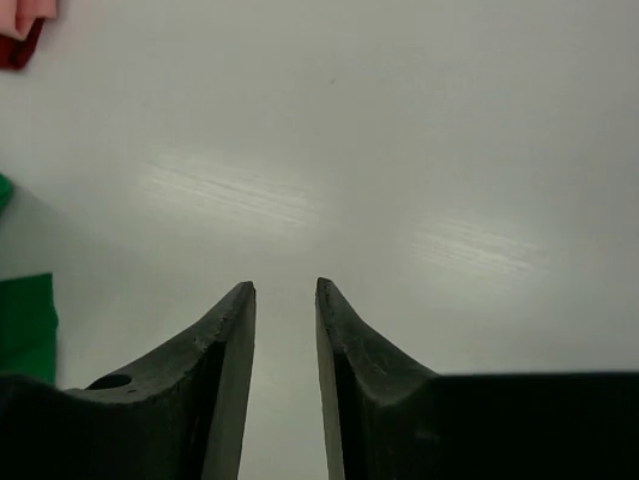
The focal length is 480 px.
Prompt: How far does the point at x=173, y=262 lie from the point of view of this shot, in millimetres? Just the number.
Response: 470

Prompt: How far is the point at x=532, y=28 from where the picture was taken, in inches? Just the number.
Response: 17.0

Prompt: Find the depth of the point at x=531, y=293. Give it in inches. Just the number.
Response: 16.6

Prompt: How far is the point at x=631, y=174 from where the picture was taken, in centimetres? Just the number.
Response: 41.6

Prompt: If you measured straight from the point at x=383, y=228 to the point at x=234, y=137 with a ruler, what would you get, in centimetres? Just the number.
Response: 17.2

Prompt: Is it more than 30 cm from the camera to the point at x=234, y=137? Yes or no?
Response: yes

